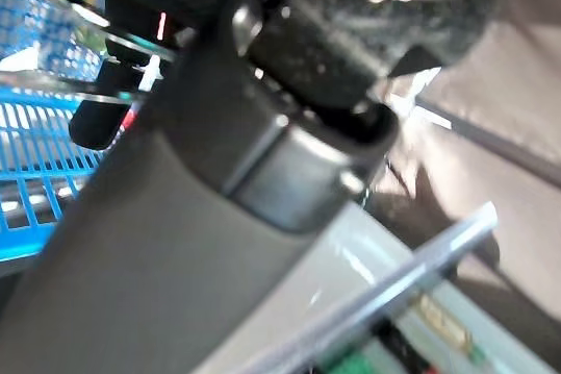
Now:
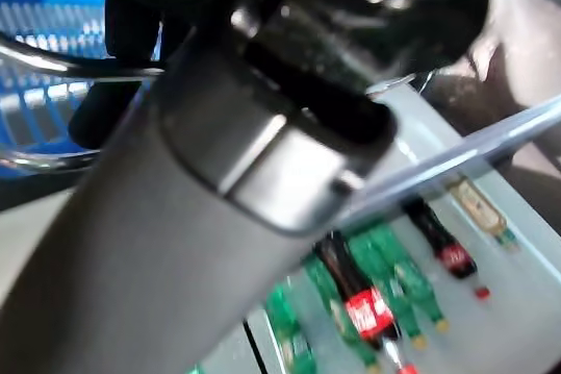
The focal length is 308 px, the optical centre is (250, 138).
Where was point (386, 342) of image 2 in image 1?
out of view
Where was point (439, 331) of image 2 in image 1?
out of view
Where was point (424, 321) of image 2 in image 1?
out of view
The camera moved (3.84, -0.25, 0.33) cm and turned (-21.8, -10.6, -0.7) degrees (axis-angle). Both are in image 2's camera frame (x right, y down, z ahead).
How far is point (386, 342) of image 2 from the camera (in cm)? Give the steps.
In image 1: out of view, so can't triangulate
Estimated depth ≈ 39.1 cm
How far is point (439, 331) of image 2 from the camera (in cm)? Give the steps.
In image 1: out of view, so can't triangulate
Estimated depth ≈ 55.3 cm
